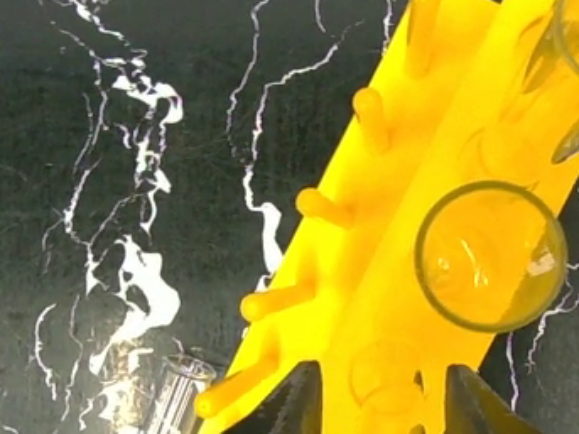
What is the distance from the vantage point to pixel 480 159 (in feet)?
0.553

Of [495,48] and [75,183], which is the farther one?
[75,183]

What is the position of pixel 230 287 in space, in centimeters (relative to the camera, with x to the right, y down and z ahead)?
(-2.4, 2.9, 27.6)

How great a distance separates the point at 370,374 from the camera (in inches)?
6.67

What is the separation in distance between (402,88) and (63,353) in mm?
177

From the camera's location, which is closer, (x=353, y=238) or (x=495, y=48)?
(x=495, y=48)

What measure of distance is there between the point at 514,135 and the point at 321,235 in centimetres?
10.5

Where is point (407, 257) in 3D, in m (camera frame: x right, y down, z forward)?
(0.031, 0.011, 0.171)

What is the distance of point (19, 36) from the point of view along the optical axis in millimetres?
301

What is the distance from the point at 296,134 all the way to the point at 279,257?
50 mm

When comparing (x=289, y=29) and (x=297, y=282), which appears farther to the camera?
(x=289, y=29)

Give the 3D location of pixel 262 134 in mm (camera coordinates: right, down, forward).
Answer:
(-10, -33, 277)

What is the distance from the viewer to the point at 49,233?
293mm

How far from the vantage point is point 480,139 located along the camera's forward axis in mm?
169

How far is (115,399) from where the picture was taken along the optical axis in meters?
0.282

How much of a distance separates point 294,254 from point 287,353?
0.039 m

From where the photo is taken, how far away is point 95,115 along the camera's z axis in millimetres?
292

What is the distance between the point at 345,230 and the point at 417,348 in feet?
0.290

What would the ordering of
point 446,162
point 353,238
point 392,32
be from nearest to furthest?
1. point 446,162
2. point 353,238
3. point 392,32

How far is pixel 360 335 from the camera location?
0.173m

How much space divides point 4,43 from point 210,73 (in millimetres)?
88

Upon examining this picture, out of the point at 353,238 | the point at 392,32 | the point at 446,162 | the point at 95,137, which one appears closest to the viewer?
the point at 446,162

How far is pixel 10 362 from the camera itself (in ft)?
0.960
